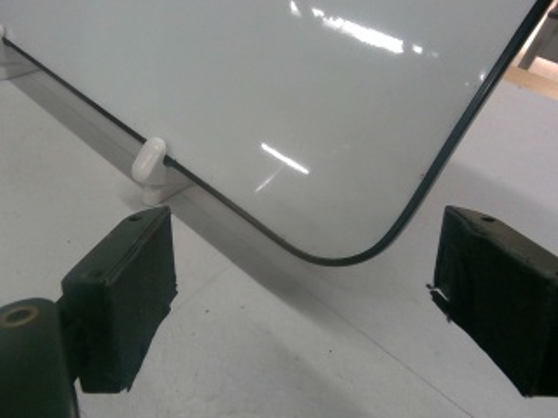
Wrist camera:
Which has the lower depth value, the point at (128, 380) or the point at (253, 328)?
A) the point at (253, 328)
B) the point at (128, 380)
B)
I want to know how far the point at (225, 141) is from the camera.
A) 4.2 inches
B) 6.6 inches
B)
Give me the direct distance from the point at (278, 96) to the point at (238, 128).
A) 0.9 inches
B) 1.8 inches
A)
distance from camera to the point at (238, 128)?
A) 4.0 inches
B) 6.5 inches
B)
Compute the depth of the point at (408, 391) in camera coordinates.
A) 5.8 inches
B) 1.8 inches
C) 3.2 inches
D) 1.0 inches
A)
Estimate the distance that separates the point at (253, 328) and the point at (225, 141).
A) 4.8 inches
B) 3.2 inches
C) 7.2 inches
B)
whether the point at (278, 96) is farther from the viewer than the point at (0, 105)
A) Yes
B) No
B)
